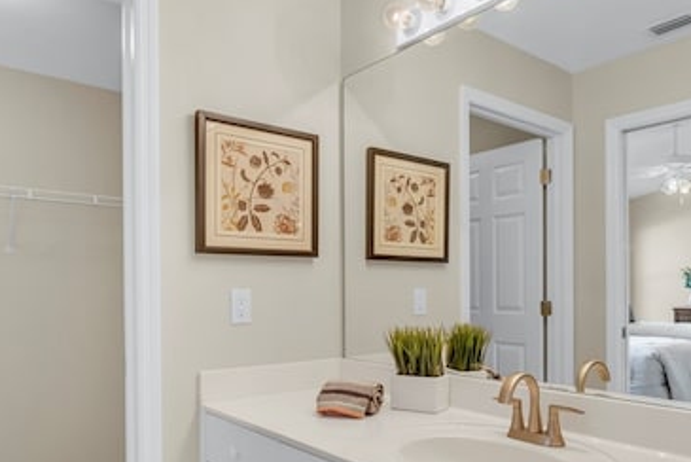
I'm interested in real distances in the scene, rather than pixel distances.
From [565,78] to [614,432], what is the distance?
884mm

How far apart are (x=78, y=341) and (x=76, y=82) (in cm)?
148

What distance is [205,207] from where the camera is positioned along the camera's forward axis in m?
1.86

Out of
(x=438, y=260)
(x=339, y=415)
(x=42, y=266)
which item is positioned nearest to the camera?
(x=339, y=415)

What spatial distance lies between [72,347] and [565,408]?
9.87 ft

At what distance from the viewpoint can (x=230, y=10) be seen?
2.02 m

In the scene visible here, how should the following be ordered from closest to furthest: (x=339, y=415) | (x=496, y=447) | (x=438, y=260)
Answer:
(x=496, y=447)
(x=339, y=415)
(x=438, y=260)

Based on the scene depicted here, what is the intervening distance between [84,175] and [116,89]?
0.54 metres

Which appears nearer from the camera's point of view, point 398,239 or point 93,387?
point 398,239

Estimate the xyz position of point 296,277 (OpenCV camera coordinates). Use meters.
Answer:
(-0.17, 0.17, 2.06)

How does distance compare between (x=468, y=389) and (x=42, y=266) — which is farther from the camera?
(x=42, y=266)

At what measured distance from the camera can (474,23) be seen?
1.77 m

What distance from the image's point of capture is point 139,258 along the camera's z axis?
5.76 ft

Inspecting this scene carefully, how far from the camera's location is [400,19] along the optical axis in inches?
78.9

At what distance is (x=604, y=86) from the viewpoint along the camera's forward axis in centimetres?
140

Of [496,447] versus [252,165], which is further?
[252,165]

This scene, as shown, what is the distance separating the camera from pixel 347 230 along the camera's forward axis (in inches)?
85.3

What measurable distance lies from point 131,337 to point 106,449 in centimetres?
213

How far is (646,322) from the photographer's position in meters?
1.25

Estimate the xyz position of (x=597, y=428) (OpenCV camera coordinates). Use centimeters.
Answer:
(59, 46, 128)

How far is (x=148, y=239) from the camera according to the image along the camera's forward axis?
5.81ft

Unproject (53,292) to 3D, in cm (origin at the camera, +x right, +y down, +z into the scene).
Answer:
(-161, 36, 342)

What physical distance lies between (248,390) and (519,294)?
3.03 ft
